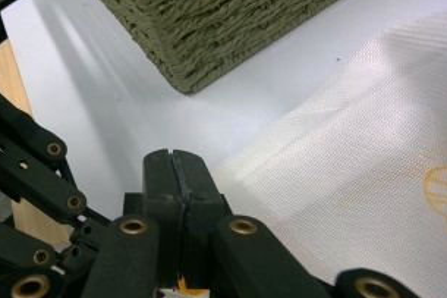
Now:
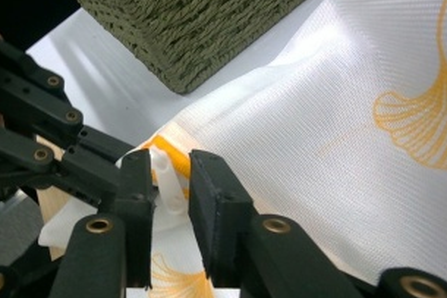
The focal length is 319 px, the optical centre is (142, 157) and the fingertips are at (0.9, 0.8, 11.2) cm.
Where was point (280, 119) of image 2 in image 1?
[306, 167]
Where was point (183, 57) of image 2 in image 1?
[194, 54]
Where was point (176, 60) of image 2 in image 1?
[185, 57]
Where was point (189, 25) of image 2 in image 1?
[207, 18]
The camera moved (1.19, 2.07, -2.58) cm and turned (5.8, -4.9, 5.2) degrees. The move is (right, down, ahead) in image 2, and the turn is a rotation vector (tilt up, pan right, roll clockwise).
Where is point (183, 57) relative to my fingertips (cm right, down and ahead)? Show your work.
In image 1: (194, 54)
Lens distortion: small
Without the rotation = (194, 54) rotated by (-5.8, 4.9, -5.2) degrees = (213, 82)
Shift in x = 213 - 183 = 30 px
Pixels from centre = 213 - 142 = 71 px
Depth = (focal length * move right - pixels from centre * move ahead) / shift = (319 * 1.19 - 71 * (-2.58)) / 30 = (379.61 - (-183.18)) / 30 = 562.79 / 30 = 18.8 cm
Right of the camera = (x - centre x) * depth / focal length = (183 - 142) * 18.8 / 319 = 2.4 cm
Down from the camera = (y - centre y) * depth / focal length = (57 - 157) * 18.8 / 319 = -5.9 cm
From the fingertips = (right, down, depth) - fingertips = (2.4, -5.9, 18.8) - (0.9, 0.8, 11.2) = (1.5, -6.7, 7.6) cm
If I closed now, would that point be between the fingertips? no
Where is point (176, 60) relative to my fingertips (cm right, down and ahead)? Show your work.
In image 1: (185, 57)
Lens distortion: small
Without the rotation = (185, 57) rotated by (-5.8, 4.9, -5.2) degrees = (204, 86)
Shift in x = 204 - 176 = 28 px
Pixels from centre = 204 - 142 = 62 px
Depth = (focal length * move right - pixels from centre * move ahead) / shift = (319 * 1.19 - 62 * (-2.58)) / 28 = (379.61 - (-159.96)) / 28 = 539.57 / 28 = 19.3 cm
Right of the camera = (x - centre x) * depth / focal length = (176 - 142) * 19.3 / 319 = 2.1 cm
Down from the camera = (y - centre y) * depth / focal length = (60 - 157) * 19.3 / 319 = -5.9 cm
From the fingertips = (right, down, depth) - fingertips = (2.1, -5.9, 19.3) - (0.9, 0.8, 11.2) = (1.2, -6.7, 8.1) cm
If I closed now, would that point be between the fingertips? no
